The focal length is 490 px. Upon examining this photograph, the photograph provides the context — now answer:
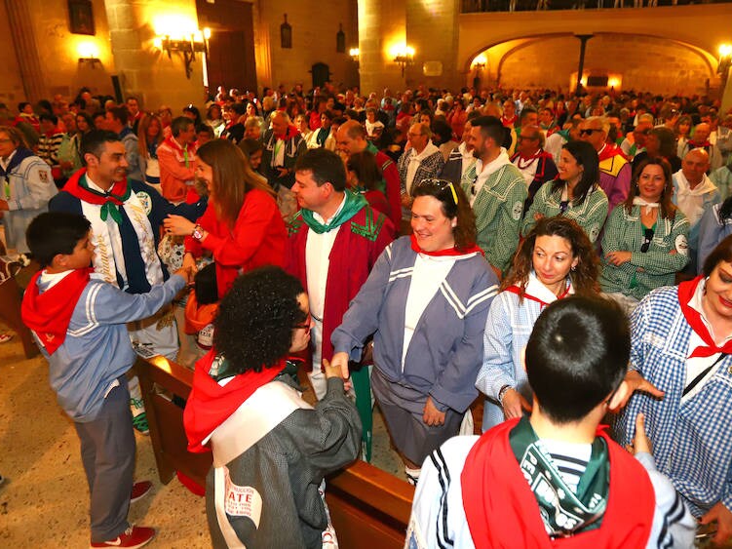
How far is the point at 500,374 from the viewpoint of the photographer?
2.09 meters

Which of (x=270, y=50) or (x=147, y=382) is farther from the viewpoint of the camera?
(x=270, y=50)

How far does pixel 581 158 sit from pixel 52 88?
15.2 meters

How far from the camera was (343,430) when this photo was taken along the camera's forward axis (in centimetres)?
164

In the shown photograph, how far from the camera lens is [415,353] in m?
2.34

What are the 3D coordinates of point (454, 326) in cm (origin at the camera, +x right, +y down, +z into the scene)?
(41, 24, 228)

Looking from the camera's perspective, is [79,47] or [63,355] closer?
[63,355]

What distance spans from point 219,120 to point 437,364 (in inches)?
367

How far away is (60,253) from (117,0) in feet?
29.2

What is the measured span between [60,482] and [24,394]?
1.21m

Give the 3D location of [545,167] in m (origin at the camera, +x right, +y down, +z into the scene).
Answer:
(1.82, -1.09, 4.99)

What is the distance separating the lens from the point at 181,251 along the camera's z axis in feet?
13.1

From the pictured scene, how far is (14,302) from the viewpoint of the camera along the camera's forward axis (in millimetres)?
4375

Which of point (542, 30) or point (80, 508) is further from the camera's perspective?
point (542, 30)

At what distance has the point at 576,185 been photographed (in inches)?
137

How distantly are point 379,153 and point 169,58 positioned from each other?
6669mm

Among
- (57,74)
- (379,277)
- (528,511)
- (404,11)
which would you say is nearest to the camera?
(528,511)

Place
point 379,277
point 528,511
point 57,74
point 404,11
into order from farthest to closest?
1. point 404,11
2. point 57,74
3. point 379,277
4. point 528,511

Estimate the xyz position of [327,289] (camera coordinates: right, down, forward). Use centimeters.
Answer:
(-23, 9, 294)

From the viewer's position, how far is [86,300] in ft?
7.29

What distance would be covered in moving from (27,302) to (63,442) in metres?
1.74

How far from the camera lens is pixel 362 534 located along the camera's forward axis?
6.59 feet

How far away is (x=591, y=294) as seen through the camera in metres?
2.12
